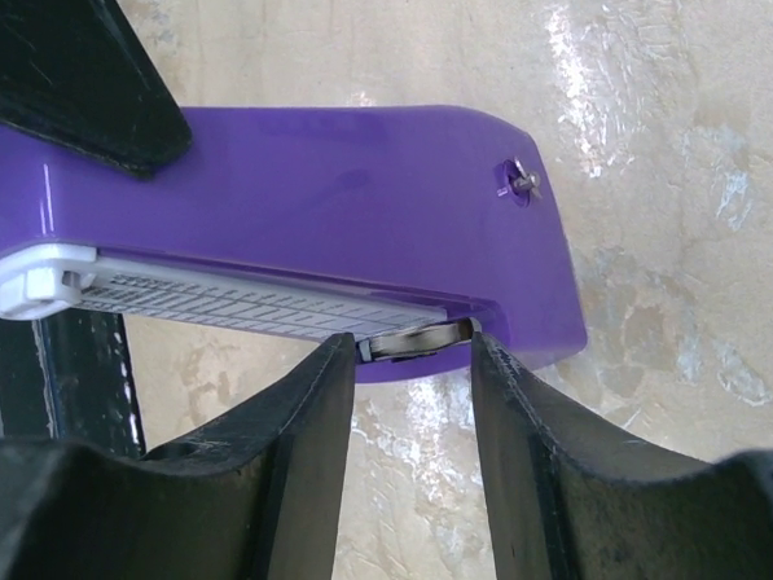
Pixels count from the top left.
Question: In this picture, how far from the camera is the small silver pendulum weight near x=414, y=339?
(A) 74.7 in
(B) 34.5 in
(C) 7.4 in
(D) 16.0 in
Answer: (C) 7.4 in

